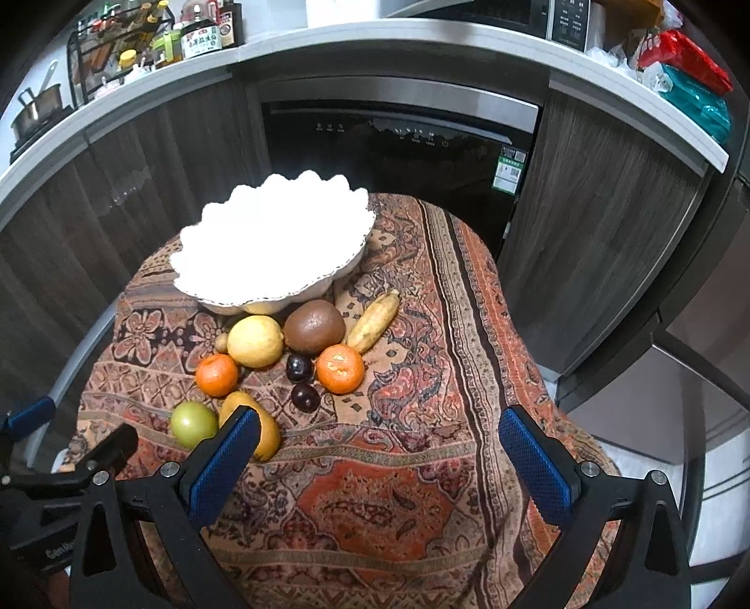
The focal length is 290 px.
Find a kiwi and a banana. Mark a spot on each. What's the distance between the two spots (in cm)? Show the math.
Kiwi: at (316, 326), depth ≈ 27.9 cm
Banana: at (381, 311), depth ≈ 31.1 cm
Difference across the image ≈ 6.6 cm
Depth difference = 31.1 - 27.9 = 3.2 cm
Distance = √(difference across the image² + depth difference²) = √(6.6² + 3.2²) = 7.3 cm
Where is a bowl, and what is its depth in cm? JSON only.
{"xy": [264, 250], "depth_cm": 40.4}
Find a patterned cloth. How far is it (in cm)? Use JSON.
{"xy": [392, 498], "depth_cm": 21.3}
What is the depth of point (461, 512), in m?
0.203
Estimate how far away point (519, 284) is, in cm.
58.7
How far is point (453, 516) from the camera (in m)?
0.202
